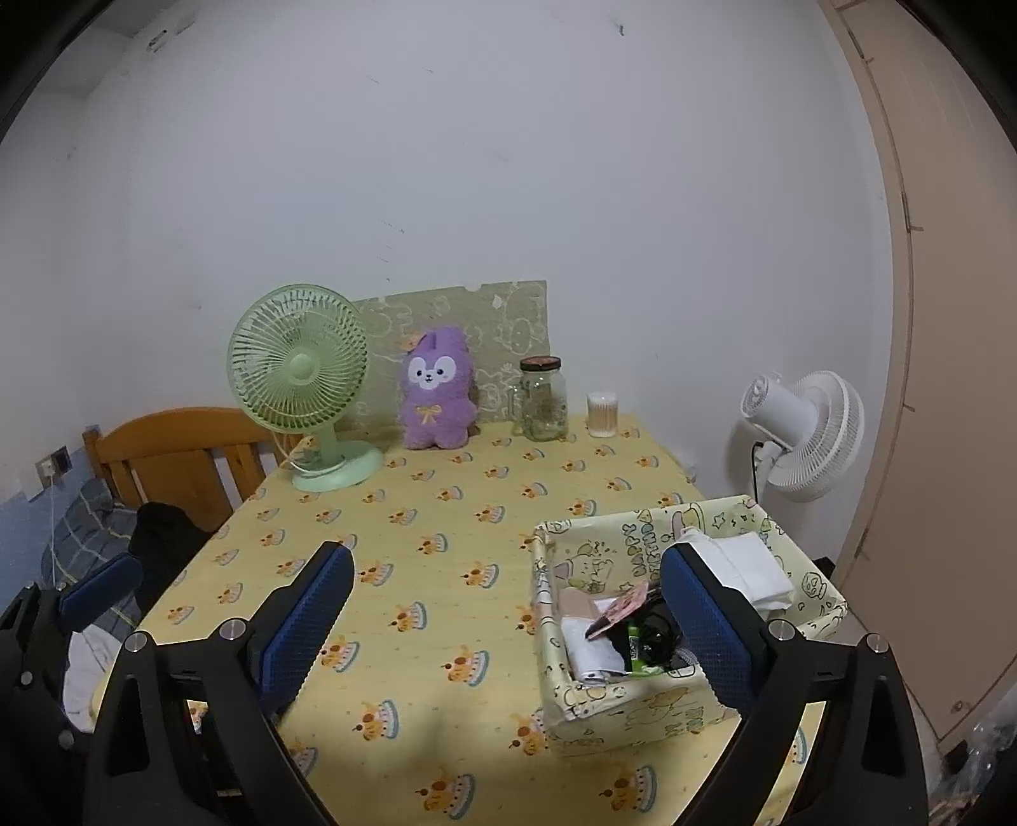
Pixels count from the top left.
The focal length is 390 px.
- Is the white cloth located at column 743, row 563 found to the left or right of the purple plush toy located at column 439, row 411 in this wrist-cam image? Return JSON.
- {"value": "right"}
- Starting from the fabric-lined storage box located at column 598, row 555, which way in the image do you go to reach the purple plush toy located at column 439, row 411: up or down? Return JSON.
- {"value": "up"}
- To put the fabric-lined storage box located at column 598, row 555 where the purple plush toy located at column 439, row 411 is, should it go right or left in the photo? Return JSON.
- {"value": "left"}
